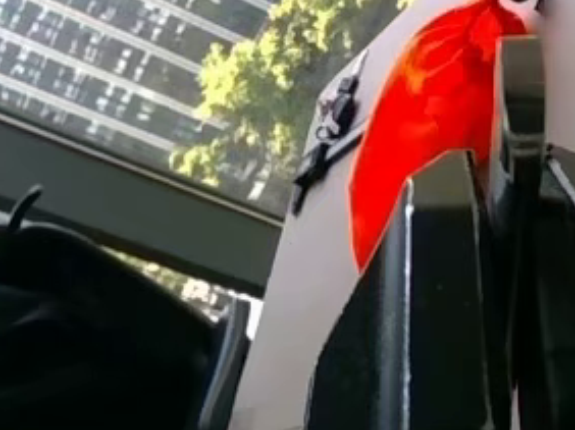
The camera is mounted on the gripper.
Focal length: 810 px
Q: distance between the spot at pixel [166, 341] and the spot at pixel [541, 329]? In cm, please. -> Roughly 100.1 cm.
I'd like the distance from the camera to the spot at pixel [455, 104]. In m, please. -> About 0.487 m from the camera.
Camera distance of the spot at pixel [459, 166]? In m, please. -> Looks like 0.082 m.
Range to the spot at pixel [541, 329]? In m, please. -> Its depth is about 0.066 m.
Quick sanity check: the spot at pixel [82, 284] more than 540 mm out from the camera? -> Yes
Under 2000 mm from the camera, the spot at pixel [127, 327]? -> Yes
